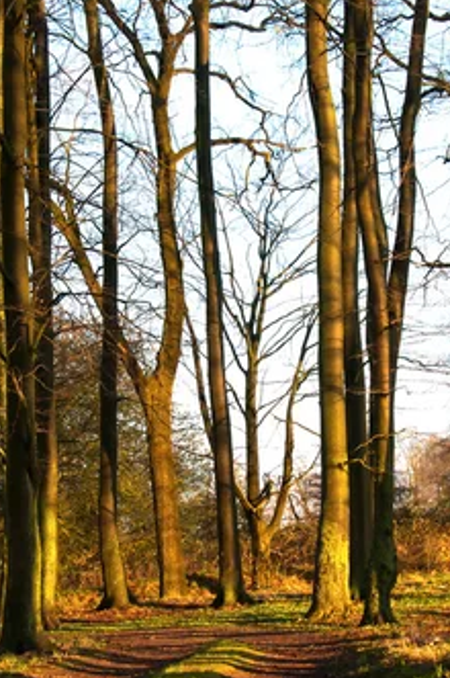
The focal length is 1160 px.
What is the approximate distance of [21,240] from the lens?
1446cm

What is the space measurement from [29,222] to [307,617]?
8179 mm

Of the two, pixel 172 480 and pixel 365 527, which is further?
pixel 172 480

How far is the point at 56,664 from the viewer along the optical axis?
13248 millimetres

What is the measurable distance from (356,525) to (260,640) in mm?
7218

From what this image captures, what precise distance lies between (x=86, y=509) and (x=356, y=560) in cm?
1671

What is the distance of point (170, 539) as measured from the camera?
93.0ft

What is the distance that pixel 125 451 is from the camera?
126 feet

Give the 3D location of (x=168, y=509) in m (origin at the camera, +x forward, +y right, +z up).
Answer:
(28.10, -1.36, -4.12)

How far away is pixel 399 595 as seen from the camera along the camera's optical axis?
23.6 m

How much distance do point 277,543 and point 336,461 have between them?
2197 centimetres

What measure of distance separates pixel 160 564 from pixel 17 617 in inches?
583

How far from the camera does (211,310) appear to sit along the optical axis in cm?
2577

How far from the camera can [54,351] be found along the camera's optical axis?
67.3 ft

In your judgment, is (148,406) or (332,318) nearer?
(332,318)

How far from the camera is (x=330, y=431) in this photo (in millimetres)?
18502

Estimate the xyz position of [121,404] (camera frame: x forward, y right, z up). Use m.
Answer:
(35.58, -3.17, -2.01)

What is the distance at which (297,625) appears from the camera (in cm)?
1742

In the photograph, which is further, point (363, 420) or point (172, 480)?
point (172, 480)

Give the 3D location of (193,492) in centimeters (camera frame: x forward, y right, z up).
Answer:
(4369, -119, -579)

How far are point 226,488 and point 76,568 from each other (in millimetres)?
13811

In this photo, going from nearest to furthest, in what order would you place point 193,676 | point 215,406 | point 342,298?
point 193,676
point 342,298
point 215,406

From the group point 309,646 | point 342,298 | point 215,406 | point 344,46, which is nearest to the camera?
point 309,646
